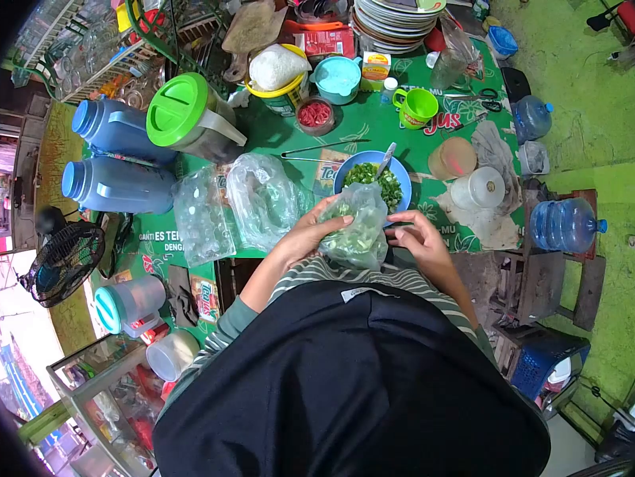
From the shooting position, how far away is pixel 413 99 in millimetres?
503

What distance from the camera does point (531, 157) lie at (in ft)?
3.289

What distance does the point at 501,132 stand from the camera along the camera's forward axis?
50.5 cm

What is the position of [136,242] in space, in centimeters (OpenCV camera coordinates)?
(-60.8, 1.8, 65.5)

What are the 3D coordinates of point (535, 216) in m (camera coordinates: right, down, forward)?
(1.093, -0.106, 0.867)

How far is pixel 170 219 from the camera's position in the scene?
0.630 metres

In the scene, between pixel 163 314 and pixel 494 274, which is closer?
pixel 163 314

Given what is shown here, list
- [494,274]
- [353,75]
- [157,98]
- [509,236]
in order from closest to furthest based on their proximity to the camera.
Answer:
1. [157,98]
2. [353,75]
3. [509,236]
4. [494,274]

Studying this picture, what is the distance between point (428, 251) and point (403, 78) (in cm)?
50.1

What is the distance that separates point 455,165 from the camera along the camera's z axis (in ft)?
1.464

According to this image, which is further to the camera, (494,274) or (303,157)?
(494,274)

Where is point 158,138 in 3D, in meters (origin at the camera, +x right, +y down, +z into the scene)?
(-0.310, -0.188, 0.370)

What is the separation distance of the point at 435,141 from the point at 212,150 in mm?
569

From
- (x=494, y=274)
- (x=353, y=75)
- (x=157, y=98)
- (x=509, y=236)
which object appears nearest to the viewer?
(x=157, y=98)

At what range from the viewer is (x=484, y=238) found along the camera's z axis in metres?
0.536

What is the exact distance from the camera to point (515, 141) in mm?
497

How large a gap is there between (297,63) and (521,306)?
148.4 cm

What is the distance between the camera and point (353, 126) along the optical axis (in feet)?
1.852

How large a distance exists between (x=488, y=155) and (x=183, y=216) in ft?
2.685

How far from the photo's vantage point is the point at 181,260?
0.634 meters

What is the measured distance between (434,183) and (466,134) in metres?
0.176

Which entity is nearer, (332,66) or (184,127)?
(184,127)

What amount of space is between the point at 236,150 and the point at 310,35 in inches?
14.28
